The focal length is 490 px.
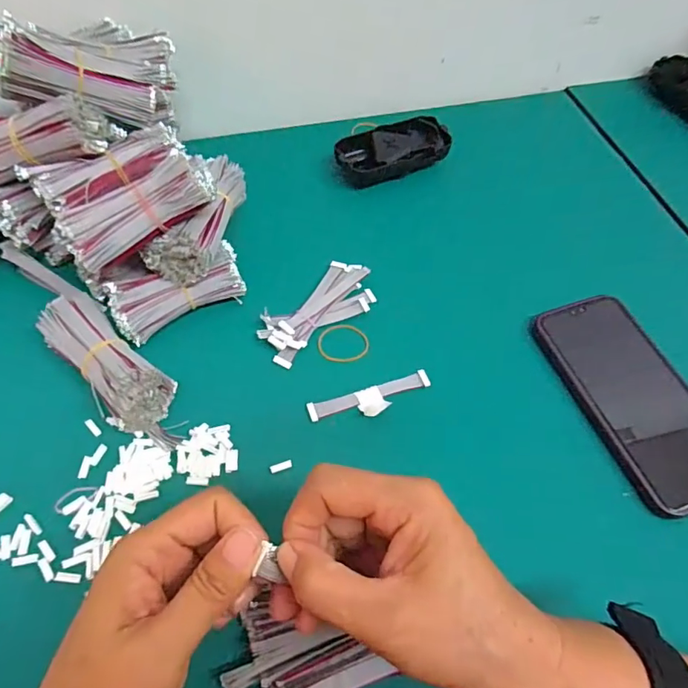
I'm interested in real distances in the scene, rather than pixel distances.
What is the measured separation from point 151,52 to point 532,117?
0.416 m

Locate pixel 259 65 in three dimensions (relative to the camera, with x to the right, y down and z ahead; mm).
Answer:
(-86, -285, 497)

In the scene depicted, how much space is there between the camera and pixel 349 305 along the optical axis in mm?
385

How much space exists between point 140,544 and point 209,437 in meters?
0.126

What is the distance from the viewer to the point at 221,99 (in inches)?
19.07

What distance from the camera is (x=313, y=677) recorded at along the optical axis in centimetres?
24.7

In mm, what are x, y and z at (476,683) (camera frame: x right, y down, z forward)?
(49, 125, 179)

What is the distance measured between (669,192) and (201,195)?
567mm

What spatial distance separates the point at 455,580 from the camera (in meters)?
0.185

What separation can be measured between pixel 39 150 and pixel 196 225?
10.9 cm

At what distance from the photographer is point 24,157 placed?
0.319 metres

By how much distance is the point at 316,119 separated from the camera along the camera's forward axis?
551mm

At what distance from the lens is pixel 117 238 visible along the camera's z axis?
1.020 feet

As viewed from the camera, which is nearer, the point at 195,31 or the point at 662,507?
the point at 662,507

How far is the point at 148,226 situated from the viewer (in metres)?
0.317

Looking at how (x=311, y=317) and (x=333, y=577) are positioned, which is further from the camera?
(x=311, y=317)

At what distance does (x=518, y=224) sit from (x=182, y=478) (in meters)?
0.477

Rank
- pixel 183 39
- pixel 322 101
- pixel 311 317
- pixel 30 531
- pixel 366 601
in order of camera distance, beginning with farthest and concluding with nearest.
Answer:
pixel 322 101 > pixel 183 39 > pixel 311 317 > pixel 30 531 > pixel 366 601

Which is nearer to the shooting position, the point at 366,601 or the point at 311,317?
the point at 366,601

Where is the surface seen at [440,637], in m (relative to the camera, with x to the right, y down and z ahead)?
(0.036, 0.108, 0.179)

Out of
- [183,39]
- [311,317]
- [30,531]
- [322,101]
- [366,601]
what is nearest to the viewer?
[366,601]

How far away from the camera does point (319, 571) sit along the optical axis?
187mm

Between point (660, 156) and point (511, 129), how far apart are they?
0.591 feet
